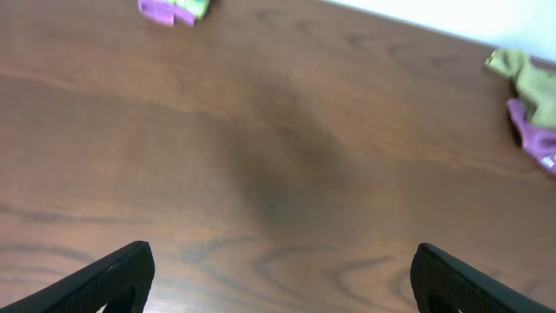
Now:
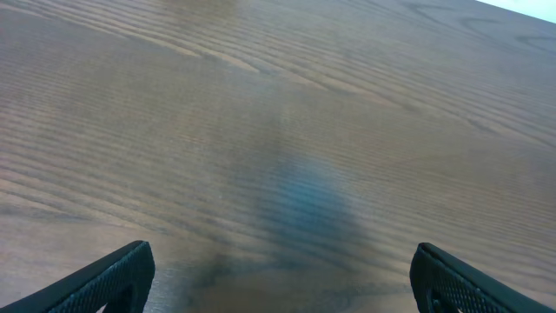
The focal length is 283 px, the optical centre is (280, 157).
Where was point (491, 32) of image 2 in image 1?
[409, 59]
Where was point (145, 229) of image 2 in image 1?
[179, 225]
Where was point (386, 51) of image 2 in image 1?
[321, 90]
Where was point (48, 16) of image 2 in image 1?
[97, 89]
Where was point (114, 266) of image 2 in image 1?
on the gripper
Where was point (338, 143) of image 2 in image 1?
[279, 167]
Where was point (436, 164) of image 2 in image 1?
[338, 177]
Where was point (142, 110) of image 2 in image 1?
[166, 156]
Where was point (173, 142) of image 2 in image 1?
[186, 175]
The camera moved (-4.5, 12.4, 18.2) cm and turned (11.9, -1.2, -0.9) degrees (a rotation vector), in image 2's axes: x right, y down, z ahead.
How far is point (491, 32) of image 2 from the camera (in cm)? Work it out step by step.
In image 1: (409, 59)
Lens distortion: small
With the camera's turn undone = (409, 59) rotated by (-11.9, 1.2, 0.9) degrees = (411, 123)
Disparity in y = 123 - 32 = 91 px
Pixels from centre = 123 - 157 = -34 px
Depth = (focal length * move down - pixels from centre * move ahead) / disparity = (283 * 12.4 - (-34) * 18.2) / 91 = (3509.2 - (-618.8)) / 91 = 4128 / 91 = 45.4 cm
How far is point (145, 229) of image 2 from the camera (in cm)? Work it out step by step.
In image 1: (179, 225)
Lens distortion: small
With the camera's turn undone = (179, 225) rotated by (-11.9, 1.2, 0.9) degrees = (177, 289)
Disparity in y = 289 - 229 = 60 px
Pixels from centre = 289 - 157 = 132 px
Depth = (focal length * move down - pixels from centre * move ahead) / disparity = (283 * 12.4 - 132 * 18.2) / 60 = (3509.2 - 2402.4) / 60 = 1106.8 / 60 = 18.4 cm
